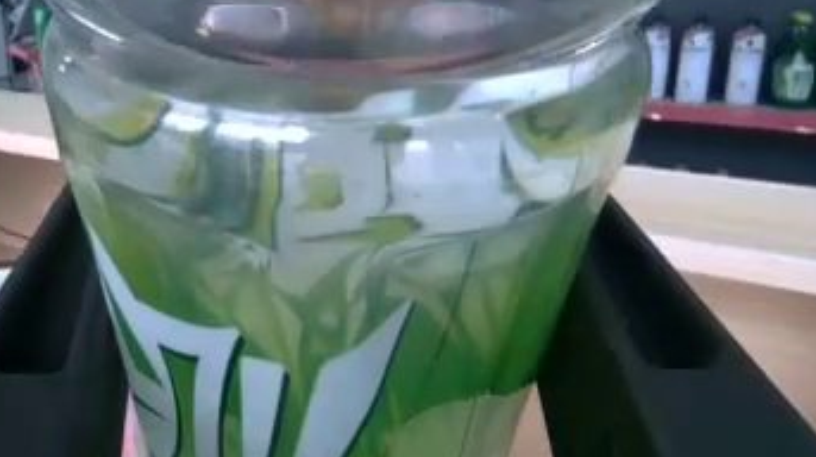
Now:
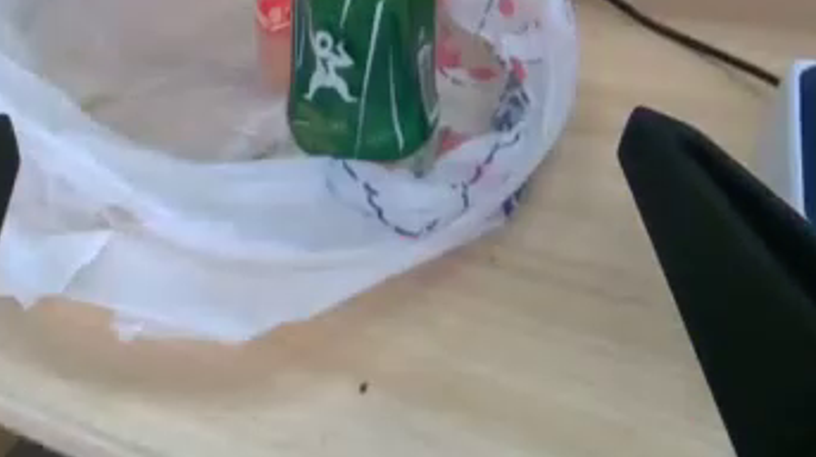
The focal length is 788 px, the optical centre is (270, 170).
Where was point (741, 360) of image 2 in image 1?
on the gripper
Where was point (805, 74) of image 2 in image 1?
out of view
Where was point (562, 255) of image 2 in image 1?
out of view
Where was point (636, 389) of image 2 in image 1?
out of view
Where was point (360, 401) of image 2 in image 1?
out of view
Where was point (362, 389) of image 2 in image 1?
out of view
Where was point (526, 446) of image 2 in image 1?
out of view
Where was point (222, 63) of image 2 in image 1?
out of view
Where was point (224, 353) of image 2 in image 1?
out of view
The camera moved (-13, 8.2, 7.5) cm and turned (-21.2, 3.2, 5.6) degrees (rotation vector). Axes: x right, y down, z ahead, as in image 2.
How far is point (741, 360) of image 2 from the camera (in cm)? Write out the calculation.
Match in image 1: it moves with the camera, so can't triangulate
Depth by eye ≈ 9.2 cm
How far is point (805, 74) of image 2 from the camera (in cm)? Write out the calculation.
Match in image 1: out of view, so can't triangulate
Depth by eye ≈ 29.4 cm
